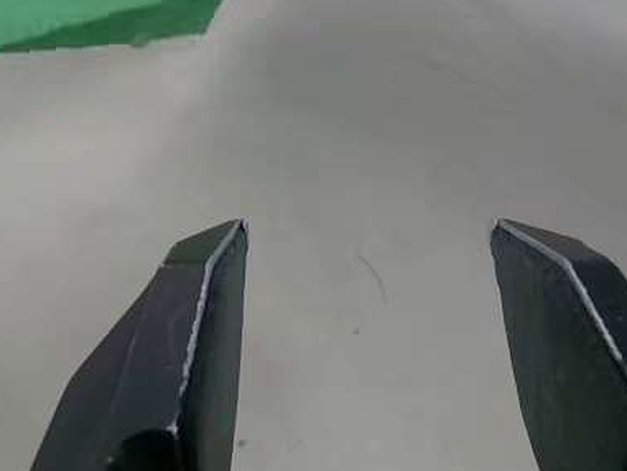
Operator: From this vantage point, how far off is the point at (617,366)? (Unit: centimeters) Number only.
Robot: 6.4
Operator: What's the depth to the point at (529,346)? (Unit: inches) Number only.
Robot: 3.4
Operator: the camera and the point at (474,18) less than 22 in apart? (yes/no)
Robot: yes
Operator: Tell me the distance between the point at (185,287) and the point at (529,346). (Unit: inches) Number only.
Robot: 1.8
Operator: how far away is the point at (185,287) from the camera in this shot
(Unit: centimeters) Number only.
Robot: 7.3
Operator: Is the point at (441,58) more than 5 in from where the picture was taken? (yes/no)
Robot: yes
